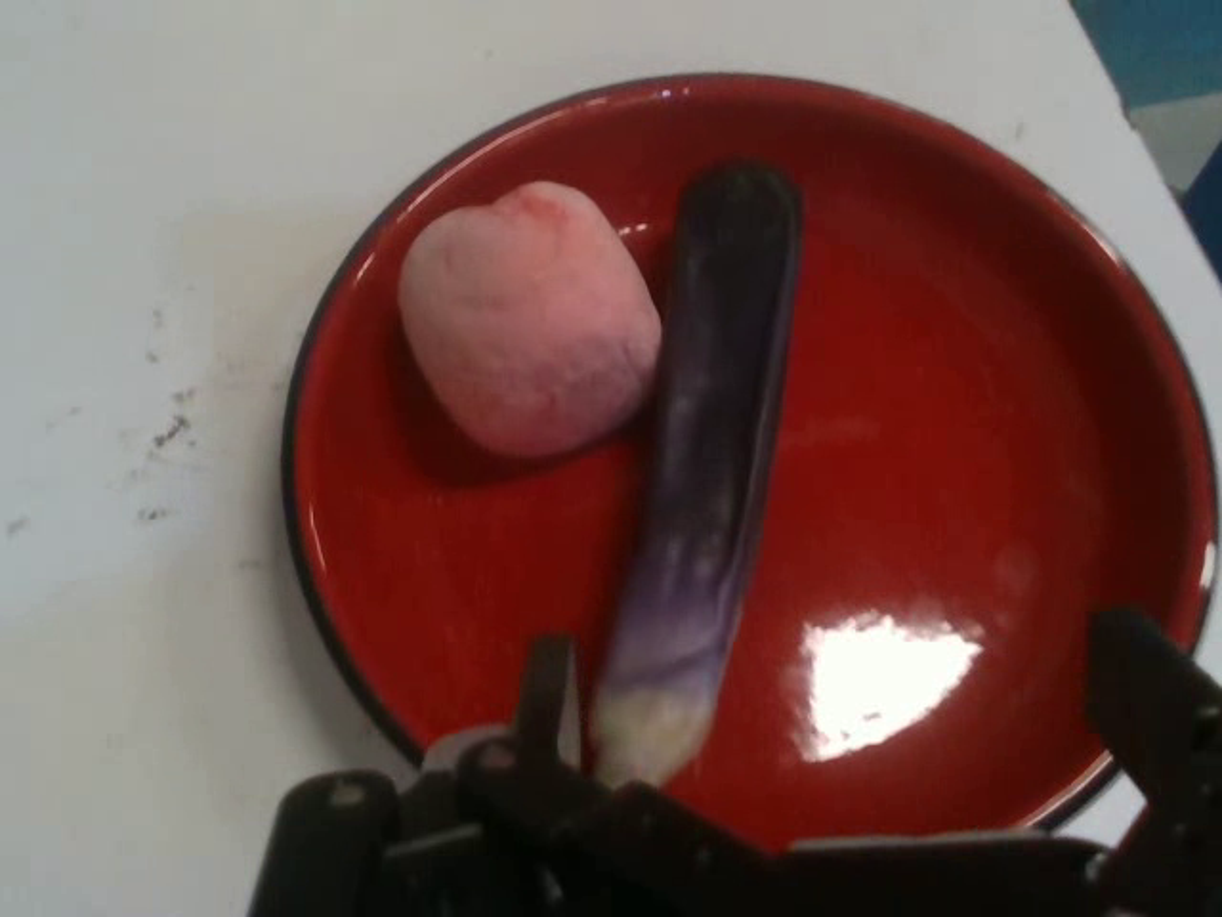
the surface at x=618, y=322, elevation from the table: 0.05 m
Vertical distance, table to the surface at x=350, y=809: 0.18 m
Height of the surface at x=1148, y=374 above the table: 0.03 m
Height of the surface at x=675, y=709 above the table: 0.03 m
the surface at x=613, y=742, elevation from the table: 0.03 m
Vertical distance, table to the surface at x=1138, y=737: 0.15 m
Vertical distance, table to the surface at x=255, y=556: 0.00 m
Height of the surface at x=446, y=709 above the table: 0.02 m
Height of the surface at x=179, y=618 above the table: 0.00 m
